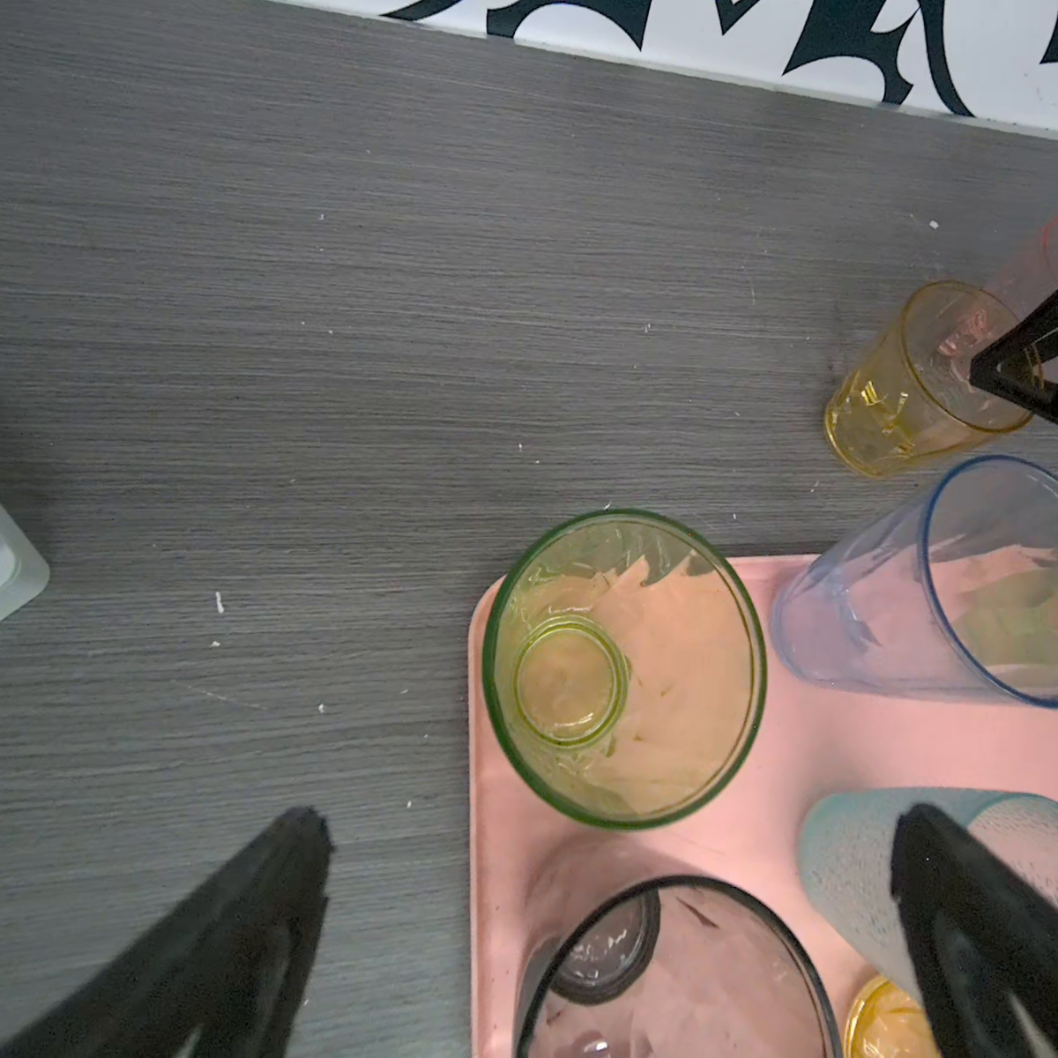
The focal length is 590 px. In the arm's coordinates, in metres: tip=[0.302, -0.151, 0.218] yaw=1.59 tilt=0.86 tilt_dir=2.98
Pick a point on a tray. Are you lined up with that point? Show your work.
Tray: at (834, 740)
Where the gripper would land if it went straight down: (549, 810)
Offset right in the picture ≈ 0.171 m
Offset up in the picture ≈ 0.018 m
Picture right, in the arm's axes = (cos(yaw), sin(yaw)) = (cos(1.59), sin(1.59)) = (-0.019, 1.000)
Picture up, in the arm's axes = (-sin(yaw), cos(yaw)) = (-1.000, -0.019)
Move = offset right × picture right + offset up × picture up = 0.171 × (-0.019, 1.000) + 0.018 × (-1.000, -0.019) = (-0.021, 0.171) m
Target = tip + move = (0.302, -0.151) + (-0.021, 0.171) = (0.281, 0.020) m
Length of the move = √((-0.021)² + 0.171²) = 0.172 m
Lined up (within 0.02 m)? 0.172 ≥ 0.02, so no
